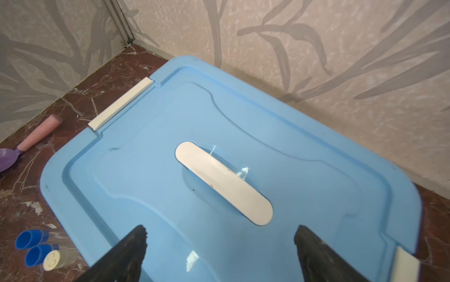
The remaining forward travel before the fingers are even with the white handle is 0.062 m.
The left/right displacement of the white handle relative to the tool tip is 0.005 m right.
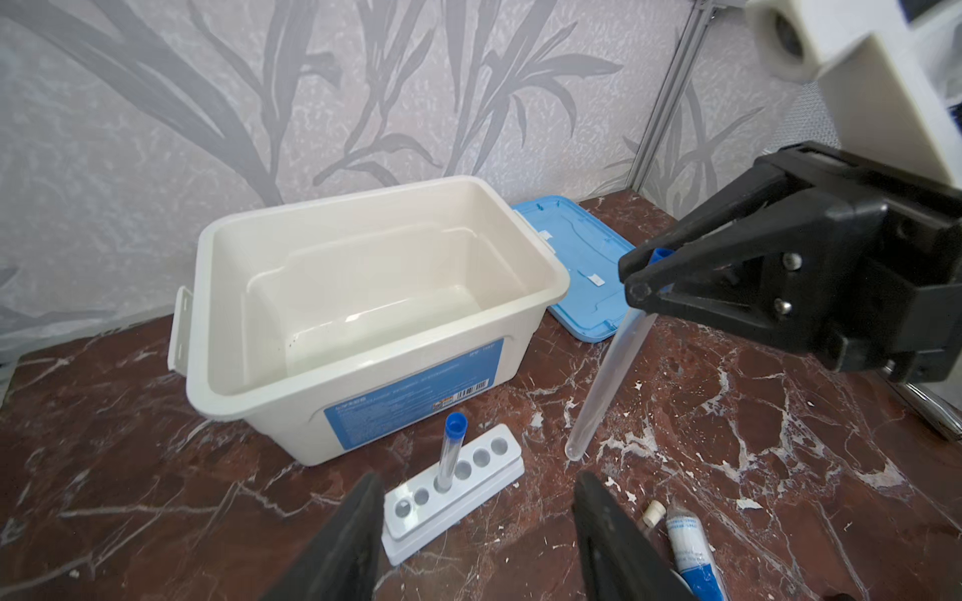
The remaining forward travel before the fingers are even with the white six-hole rack @ (489, 457) is 0.177 m.
The left/right displacement of the white six-hole rack @ (489, 457) relative to the tool tip is 0.013 m right.
